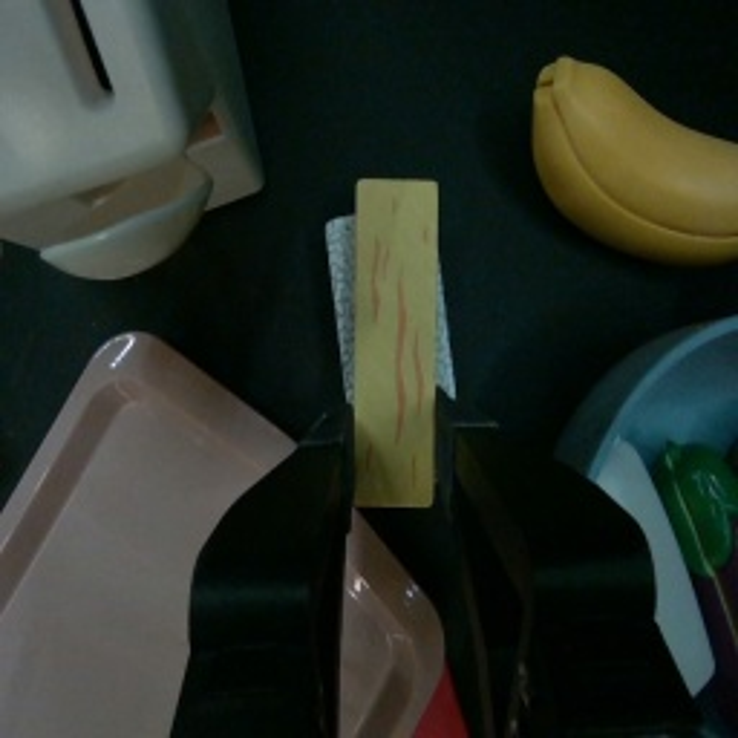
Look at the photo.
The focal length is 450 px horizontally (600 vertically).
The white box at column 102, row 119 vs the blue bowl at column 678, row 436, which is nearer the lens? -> The white box
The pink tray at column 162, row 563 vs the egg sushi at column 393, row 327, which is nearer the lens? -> The egg sushi
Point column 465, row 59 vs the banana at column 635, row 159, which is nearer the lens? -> The banana at column 635, row 159
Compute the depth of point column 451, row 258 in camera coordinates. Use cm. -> About 16.3 cm
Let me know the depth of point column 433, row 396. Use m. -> About 0.134 m
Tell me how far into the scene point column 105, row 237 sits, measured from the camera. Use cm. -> About 7.0 cm
